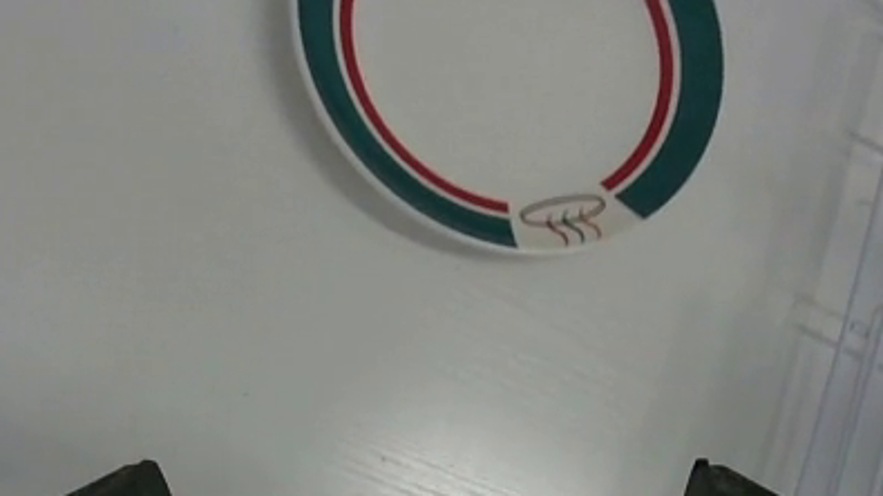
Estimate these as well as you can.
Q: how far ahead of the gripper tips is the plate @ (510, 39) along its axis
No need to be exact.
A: 29 cm ahead.
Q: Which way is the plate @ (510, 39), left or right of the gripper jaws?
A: right
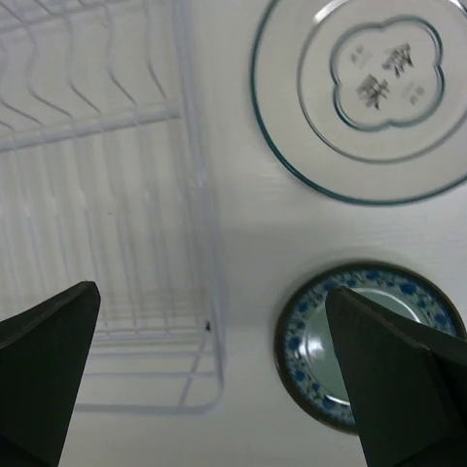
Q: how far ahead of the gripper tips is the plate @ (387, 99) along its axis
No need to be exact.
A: 20 cm ahead.
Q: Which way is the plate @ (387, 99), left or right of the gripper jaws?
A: right
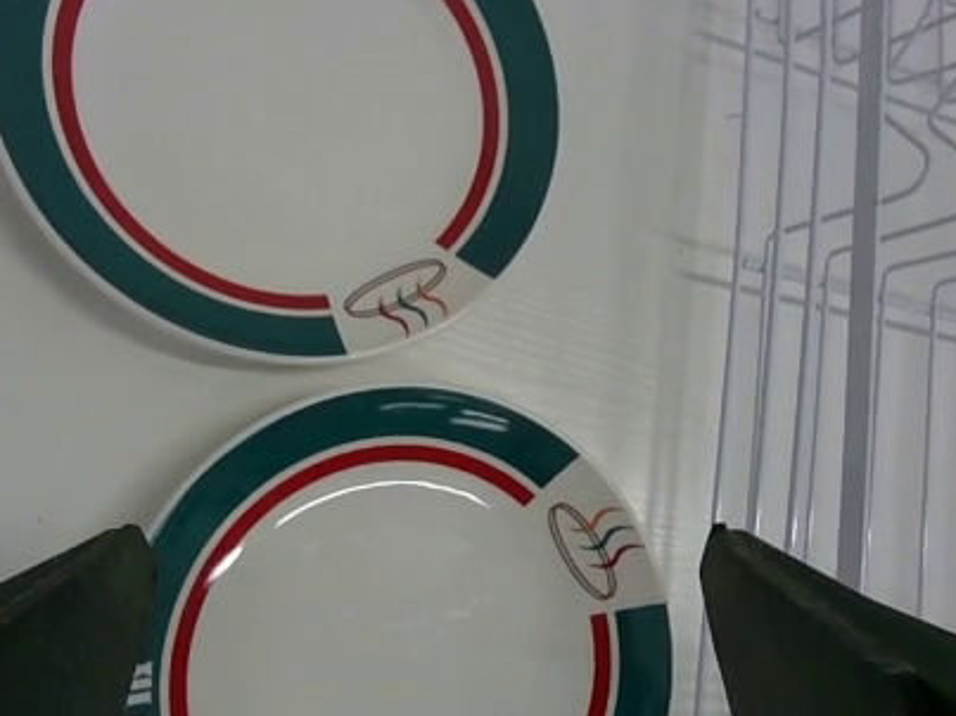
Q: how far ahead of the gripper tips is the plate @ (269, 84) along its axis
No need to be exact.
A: 23 cm ahead.
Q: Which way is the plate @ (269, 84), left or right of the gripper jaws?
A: left
